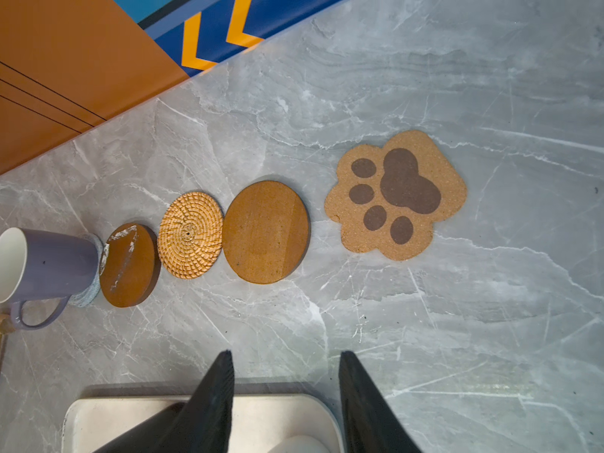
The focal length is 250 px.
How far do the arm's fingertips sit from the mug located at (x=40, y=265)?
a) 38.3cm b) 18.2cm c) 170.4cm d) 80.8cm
a) 38.3cm
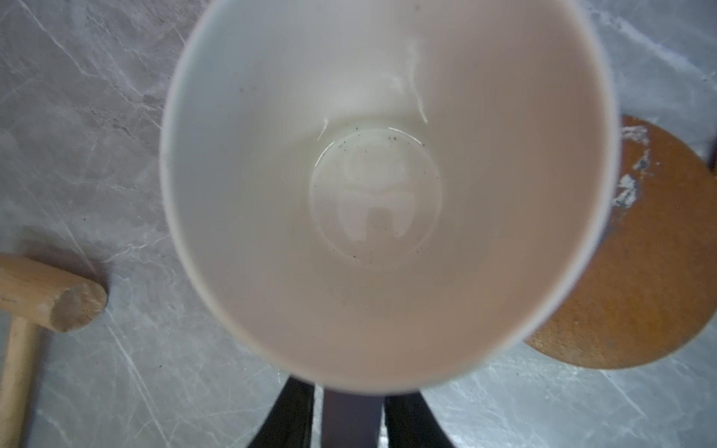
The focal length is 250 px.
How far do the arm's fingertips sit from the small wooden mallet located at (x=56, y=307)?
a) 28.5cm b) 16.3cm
b) 16.3cm
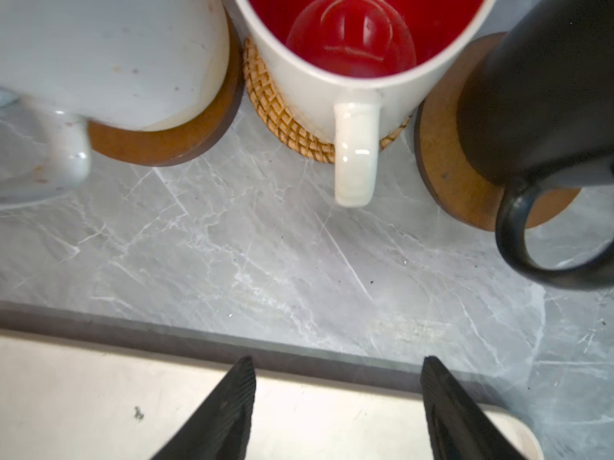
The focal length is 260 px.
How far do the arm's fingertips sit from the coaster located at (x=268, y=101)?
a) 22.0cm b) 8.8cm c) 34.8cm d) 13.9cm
d) 13.9cm
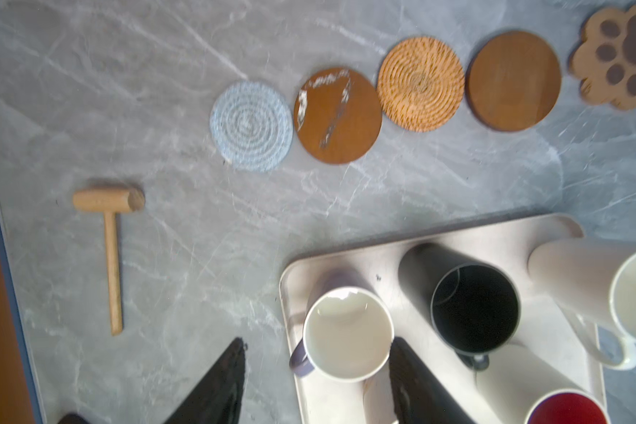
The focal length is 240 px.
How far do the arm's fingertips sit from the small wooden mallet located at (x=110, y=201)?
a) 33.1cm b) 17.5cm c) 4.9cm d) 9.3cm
a) 33.1cm
